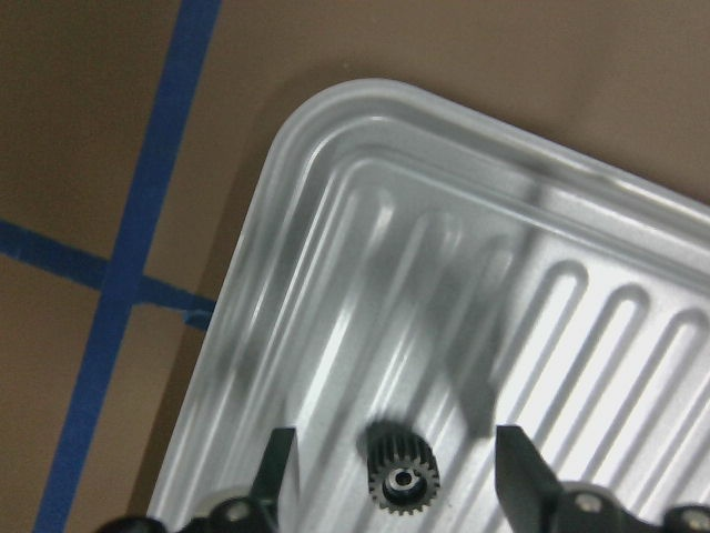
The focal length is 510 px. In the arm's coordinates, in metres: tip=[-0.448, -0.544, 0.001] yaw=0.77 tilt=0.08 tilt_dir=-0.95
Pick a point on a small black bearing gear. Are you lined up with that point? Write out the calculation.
Small black bearing gear: pixel (403, 472)
Going straight down, the gripper lands at: (396, 456)
Error right in the image ≈ 0.002 m
Error up in the image ≈ -0.004 m
Image right, in the arm's axes = (cos(yaw), sin(yaw)) = (cos(0.77), sin(0.77)) = (0.718, 0.696)
Image up, in the arm's axes = (-sin(yaw), cos(yaw)) = (-0.696, 0.718)
Move = error right * image right + error up * image up = 0.002 * (0.718, 0.696) + (-0.004) * (-0.696, 0.718) = (0.004, -0.001) m
Goal = tip + move = (-0.448, -0.544) + (0.004, -0.001) = (-0.444, -0.545) m
Length of the move = sqrt(0.004^2 + (-0.001)^2) = 0.004 m
Lined up (within 0.02 m)? 0.004 < 0.02, so yes
